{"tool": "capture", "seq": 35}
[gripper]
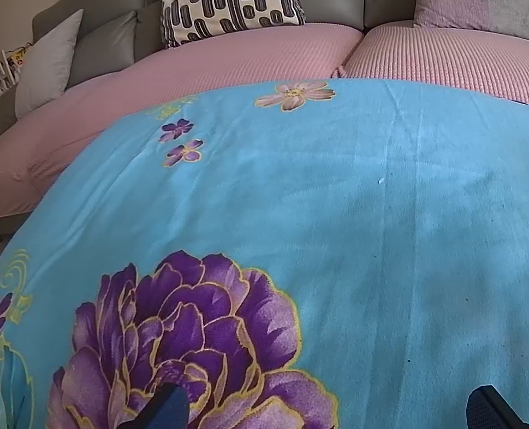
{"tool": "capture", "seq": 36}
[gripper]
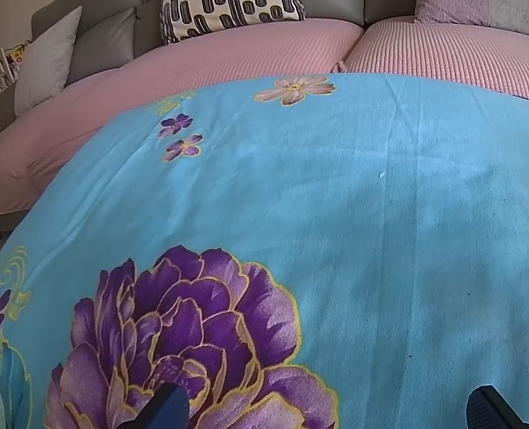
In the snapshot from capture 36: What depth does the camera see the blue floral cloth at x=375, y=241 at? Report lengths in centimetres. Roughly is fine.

~18 centimetres

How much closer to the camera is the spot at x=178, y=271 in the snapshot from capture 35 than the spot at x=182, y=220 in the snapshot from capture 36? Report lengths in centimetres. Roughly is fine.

3 centimetres

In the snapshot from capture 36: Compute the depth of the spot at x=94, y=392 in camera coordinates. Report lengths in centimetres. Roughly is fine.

~15 centimetres

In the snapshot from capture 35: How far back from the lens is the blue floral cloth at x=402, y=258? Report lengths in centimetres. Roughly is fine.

~17 centimetres

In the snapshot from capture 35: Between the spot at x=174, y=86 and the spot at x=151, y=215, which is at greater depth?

The spot at x=174, y=86

